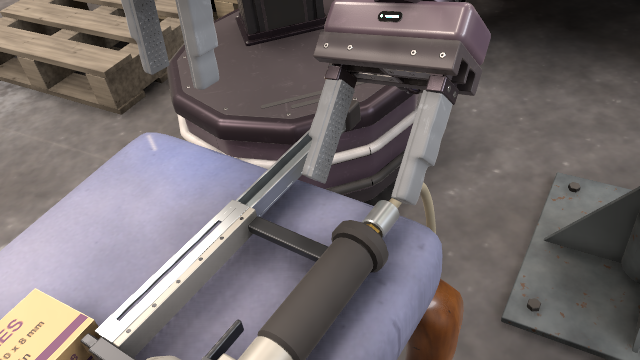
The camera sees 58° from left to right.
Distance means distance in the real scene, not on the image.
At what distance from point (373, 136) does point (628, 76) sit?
764 mm

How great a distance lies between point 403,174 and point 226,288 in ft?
0.567

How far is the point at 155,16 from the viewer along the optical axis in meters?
0.454

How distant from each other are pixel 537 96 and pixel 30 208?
118.2 centimetres

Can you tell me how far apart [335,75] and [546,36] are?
1.337m

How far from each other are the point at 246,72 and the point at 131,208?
1.975 feet

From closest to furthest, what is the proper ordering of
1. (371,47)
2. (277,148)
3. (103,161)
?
(371,47) → (277,148) → (103,161)

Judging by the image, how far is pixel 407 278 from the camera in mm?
446

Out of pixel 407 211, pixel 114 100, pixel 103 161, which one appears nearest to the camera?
pixel 407 211

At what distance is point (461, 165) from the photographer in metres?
1.221

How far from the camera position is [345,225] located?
16.87 inches

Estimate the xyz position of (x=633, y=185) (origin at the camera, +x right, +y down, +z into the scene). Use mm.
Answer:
(607, 11, 1123)

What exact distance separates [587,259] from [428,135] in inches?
29.19

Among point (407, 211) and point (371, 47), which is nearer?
point (371, 47)

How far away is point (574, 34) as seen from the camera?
5.138 feet

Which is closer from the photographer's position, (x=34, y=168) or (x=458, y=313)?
(x=458, y=313)

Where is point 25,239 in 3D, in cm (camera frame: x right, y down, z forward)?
(-26.5, 5.3, 52.2)

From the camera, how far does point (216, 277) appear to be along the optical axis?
0.462 meters

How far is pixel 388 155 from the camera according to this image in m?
1.090

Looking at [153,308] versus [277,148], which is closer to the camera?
[153,308]

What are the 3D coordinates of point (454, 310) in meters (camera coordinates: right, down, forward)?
(0.121, 0.117, 0.522)

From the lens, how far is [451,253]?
3.433ft

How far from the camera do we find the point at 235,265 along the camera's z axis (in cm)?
47.0
